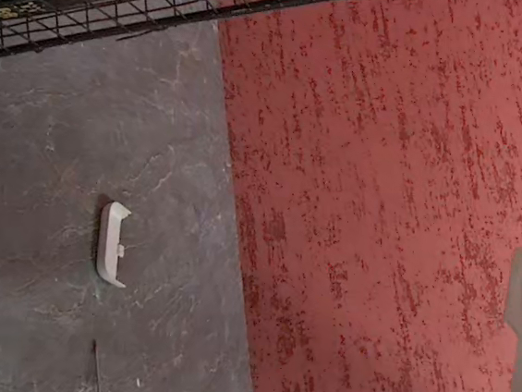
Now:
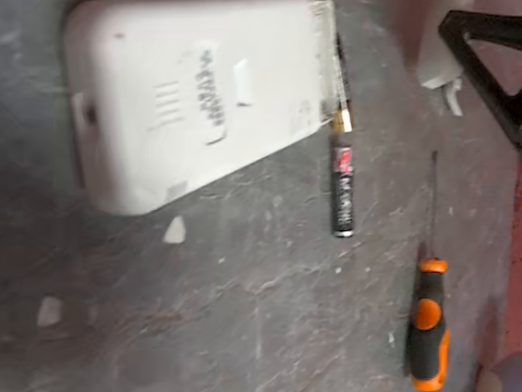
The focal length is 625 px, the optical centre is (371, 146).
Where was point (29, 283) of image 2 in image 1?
out of view
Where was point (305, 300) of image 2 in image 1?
out of view
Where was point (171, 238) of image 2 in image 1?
out of view
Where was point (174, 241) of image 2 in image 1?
out of view
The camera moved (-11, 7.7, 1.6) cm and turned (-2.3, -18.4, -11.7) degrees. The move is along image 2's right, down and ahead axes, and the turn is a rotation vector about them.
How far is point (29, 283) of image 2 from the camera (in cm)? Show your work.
Match in image 1: out of view, so can't triangulate
Estimated depth ~ 15.2 cm
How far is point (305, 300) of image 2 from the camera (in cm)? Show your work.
Match in image 1: out of view, so can't triangulate
Estimated depth ~ 28.3 cm
